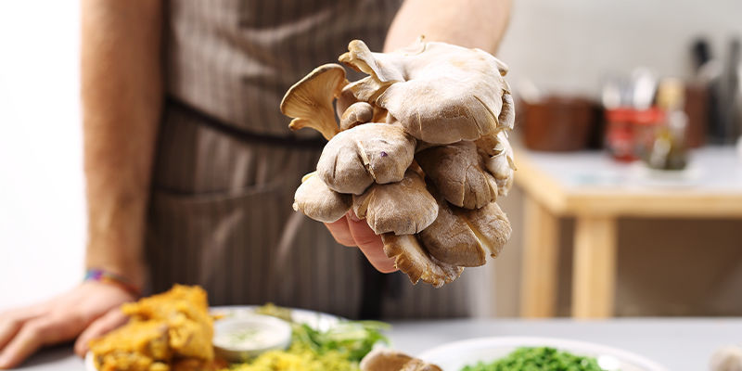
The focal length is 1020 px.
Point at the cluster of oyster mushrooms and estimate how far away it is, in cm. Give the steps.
Pixel: (413, 151)
Edge pixels: (348, 45), (483, 262)
Size in pixels = sqrt((483 - 348)^2 + (262 - 45)^2) = 256 px
Actual size: about 16.5 cm
Distance from the camera = focal length * actual size / size in pixels = 1020 * 16.5 / 256 = 65.7 cm
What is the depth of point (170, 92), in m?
1.18
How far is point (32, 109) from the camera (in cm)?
172.8
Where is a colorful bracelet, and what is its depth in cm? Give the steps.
Pixel: (112, 280)
Edge pixels: (86, 271), (141, 291)
Size in pixels = sqrt((141 - 86)^2 + (291 - 271)^2) = 59 px
Actual size: about 6.5 cm
Distance from the camera = focal length * actual size / size in pixels = 1020 * 6.5 / 59 = 112.4 cm
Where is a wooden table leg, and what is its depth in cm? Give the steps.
Pixel: (539, 262)
Edge pixels: (537, 201), (539, 316)
Size in pixels = sqrt((539 - 537)^2 + (316 - 201)^2) = 115 px
Actual size: about 23.4 cm
Distance from the camera = focal length * actual size / size in pixels = 1020 * 23.4 / 115 = 207.5 cm
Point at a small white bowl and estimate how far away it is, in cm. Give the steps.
Pixel: (249, 336)
Edge pixels: (212, 341), (290, 331)
Size in pixels = sqrt((290 - 212)^2 + (341 - 331)^2) = 79 px
Actual size: about 8.0 cm
Distance from the camera = focal length * actual size / size in pixels = 1020 * 8.0 / 79 = 103.3 cm
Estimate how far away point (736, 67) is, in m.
2.19
